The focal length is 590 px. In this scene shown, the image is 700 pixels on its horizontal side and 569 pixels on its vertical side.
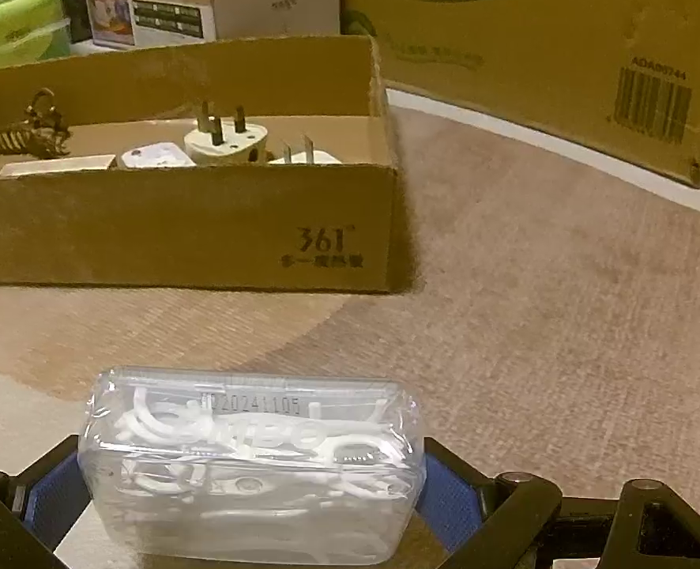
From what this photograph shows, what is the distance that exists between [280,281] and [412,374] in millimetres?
77

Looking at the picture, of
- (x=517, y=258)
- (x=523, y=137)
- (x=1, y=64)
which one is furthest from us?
(x=1, y=64)

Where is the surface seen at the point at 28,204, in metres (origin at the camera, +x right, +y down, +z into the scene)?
(-0.147, -0.039, 0.243)

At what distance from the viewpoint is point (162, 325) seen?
0.844 ft

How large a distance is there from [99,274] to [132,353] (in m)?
0.05

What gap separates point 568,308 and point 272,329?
0.14m

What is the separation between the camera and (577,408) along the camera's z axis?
0.23 meters

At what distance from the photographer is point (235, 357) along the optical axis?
0.801ft

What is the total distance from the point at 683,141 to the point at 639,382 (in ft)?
0.73

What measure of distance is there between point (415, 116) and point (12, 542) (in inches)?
16.80

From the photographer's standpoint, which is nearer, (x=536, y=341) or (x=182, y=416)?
(x=182, y=416)

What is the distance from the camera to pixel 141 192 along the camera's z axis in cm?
24.1

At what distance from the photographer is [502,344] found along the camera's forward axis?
0.833ft

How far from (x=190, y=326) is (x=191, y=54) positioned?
0.24 metres

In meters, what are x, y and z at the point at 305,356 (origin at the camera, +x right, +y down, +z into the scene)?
(-0.019, 0.030, 0.247)

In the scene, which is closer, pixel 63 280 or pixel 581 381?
pixel 581 381

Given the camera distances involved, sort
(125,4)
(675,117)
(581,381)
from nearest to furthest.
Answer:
(581,381) → (675,117) → (125,4)

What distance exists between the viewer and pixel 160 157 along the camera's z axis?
0.36 metres

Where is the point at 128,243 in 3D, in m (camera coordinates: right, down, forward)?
(-0.102, -0.019, 0.259)

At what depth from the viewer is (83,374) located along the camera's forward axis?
0.761 ft

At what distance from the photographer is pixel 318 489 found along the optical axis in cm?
11.6

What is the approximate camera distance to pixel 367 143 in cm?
40.3

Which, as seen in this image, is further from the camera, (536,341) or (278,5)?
(278,5)
